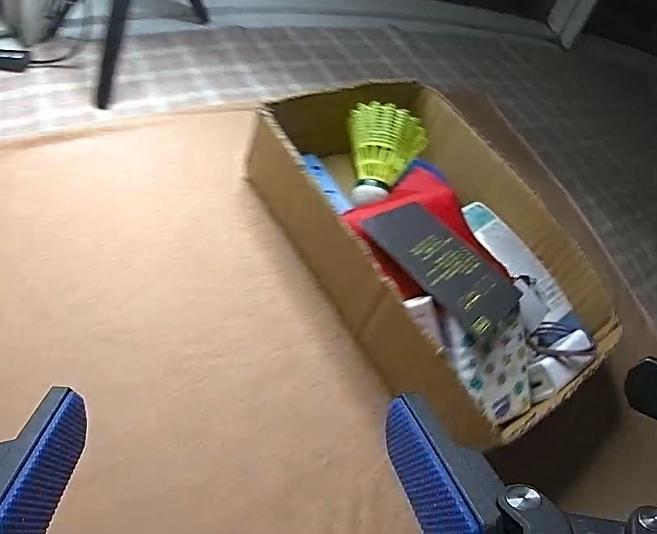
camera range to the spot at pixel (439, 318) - 276 millimeters
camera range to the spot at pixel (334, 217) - 279 millimeters
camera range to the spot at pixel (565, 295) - 350 millimeters
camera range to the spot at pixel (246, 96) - 425 millimeters
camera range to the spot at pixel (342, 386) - 289 millimeters
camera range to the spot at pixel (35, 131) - 332 millimeters
